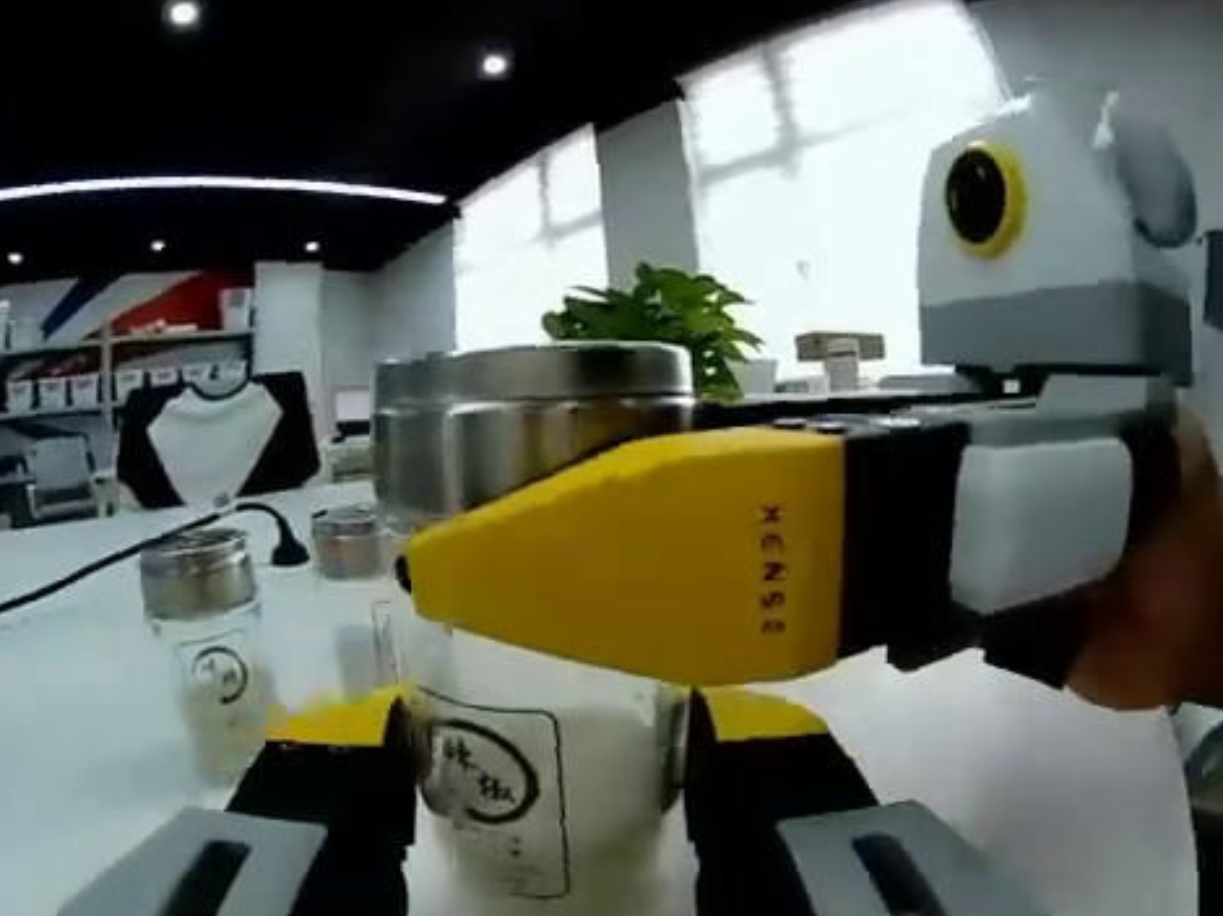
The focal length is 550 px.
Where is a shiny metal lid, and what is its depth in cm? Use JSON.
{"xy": [555, 370], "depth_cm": 6.7}
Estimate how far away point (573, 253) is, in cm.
333.0
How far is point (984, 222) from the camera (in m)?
0.085
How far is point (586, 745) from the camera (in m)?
0.076
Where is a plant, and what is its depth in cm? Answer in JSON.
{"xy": [672, 305], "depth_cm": 89.2}
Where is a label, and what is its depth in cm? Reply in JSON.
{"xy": [493, 766], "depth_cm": 7.7}
